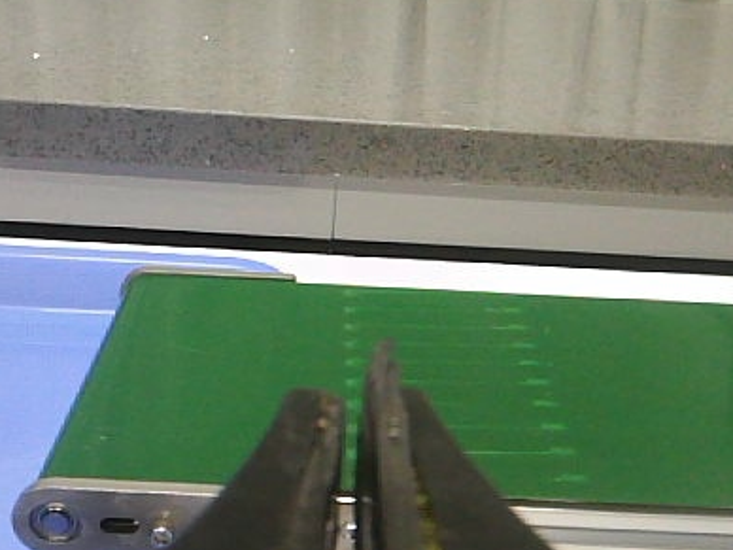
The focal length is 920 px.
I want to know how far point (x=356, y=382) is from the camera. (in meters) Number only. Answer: 0.367
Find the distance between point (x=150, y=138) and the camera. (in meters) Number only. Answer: 0.591
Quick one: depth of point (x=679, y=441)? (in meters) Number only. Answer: 0.344
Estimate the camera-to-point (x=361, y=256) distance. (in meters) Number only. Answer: 0.641
